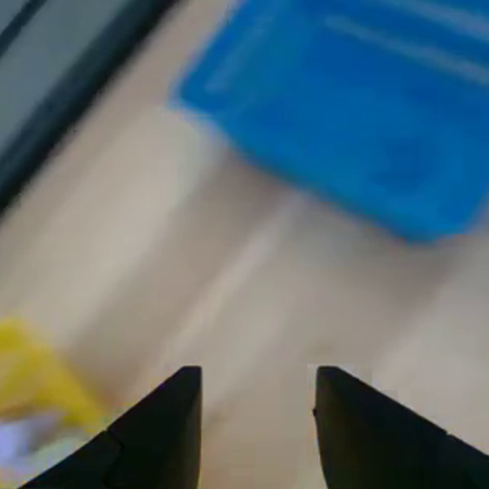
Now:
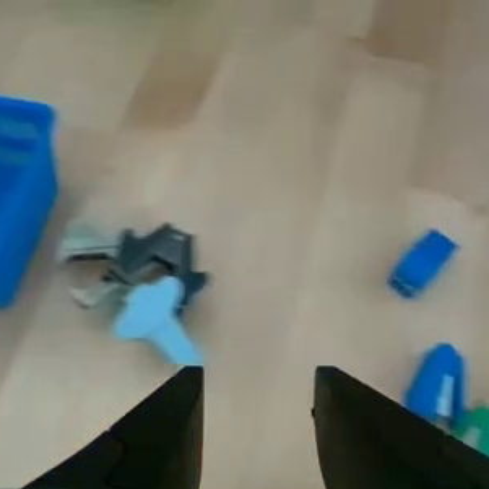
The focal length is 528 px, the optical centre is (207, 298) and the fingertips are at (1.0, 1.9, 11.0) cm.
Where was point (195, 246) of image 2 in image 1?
out of view
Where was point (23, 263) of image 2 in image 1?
[485, 207]
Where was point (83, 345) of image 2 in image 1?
out of view
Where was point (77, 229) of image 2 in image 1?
out of view
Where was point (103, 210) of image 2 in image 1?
out of view
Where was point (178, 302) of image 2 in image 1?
out of view
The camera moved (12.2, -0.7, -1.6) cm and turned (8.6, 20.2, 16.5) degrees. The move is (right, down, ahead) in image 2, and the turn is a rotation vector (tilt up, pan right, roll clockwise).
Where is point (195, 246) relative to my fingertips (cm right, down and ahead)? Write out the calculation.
Same point in image 1: out of view, so can't triangulate
Depth: about 30.9 cm
Right of the camera = (x - centre x) * depth / focal length = (195 - 207) * 30.9 / 528 = -0.7 cm
Down from the camera = (y - centre y) * depth / focal length = (246 - 298) * 30.9 / 528 = -3.0 cm
From the fingertips = (right, down, depth) - fingertips = (-0.7, -3.0, 30.9) - (1.0, 1.9, 11.0) = (-1.7, -4.9, 19.9) cm
Would closing now pinch that exact spot? no
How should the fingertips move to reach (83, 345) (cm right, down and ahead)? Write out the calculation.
Same point in image 1: out of view, so can't triangulate
Depth: about 29.0 cm
Right of the camera = (x - centre x) * depth / focal length = (83 - 207) * 29.0 / 528 = -6.8 cm
Down from the camera = (y - centre y) * depth / focal length = (345 - 298) * 29.0 / 528 = 2.6 cm
From the fingertips = (right, down, depth) - fingertips = (-6.8, 2.6, 29.0) - (1.0, 1.9, 11.0) = (-7.8, 0.7, 18.0) cm
Would closing now pinch that exact spot? no
